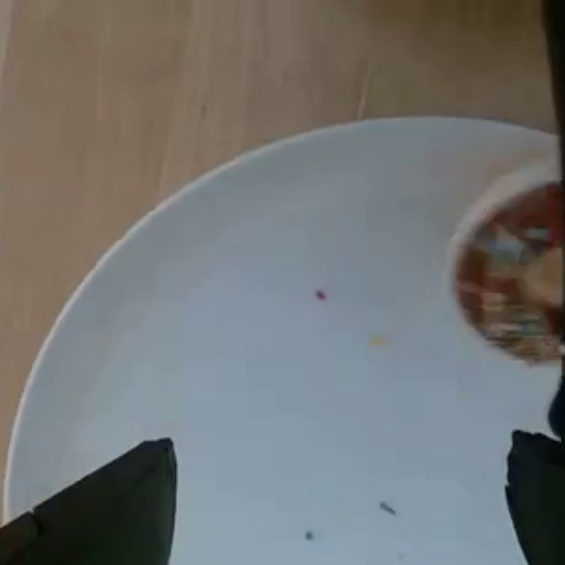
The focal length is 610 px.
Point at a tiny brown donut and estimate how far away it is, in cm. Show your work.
Position in the image: (507, 278)
Edges: (507, 173), (507, 353)
Size in the image = 353 − 173 = 180 px
Real size ≈ 4.3 cm
Distance = focal length × real size / size in the image = 610 × 4.3 / 180 = 14.6 cm
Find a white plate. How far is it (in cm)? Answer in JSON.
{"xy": [239, 338], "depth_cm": 15.6}
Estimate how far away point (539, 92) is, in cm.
15.5
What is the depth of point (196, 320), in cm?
15.5
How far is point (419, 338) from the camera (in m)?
0.156
